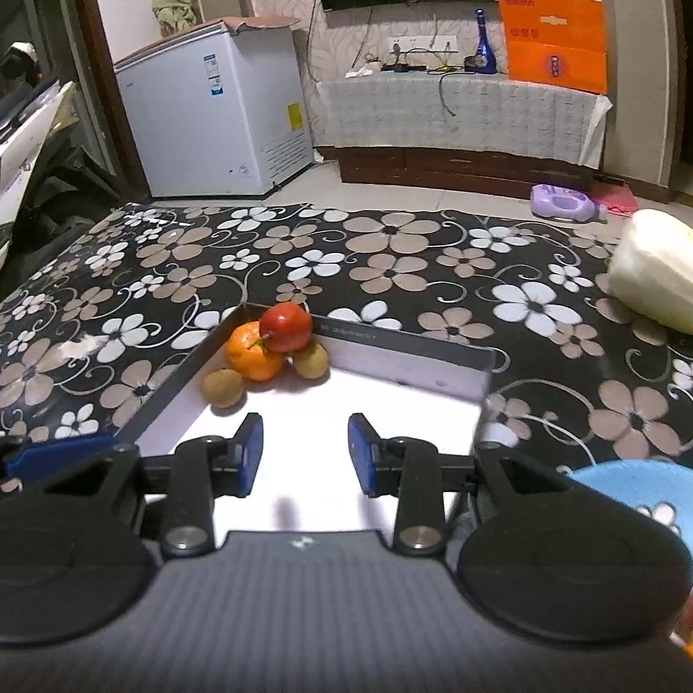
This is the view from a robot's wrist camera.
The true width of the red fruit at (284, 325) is 3 cm.
